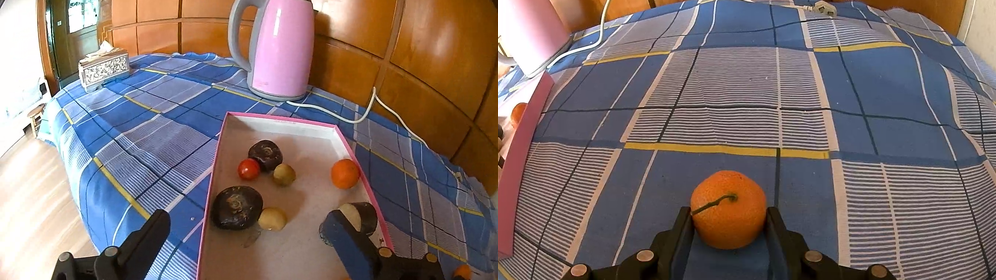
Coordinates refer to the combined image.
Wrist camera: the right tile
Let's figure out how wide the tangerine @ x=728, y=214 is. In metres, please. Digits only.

0.038

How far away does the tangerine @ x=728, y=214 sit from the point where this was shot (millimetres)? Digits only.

103

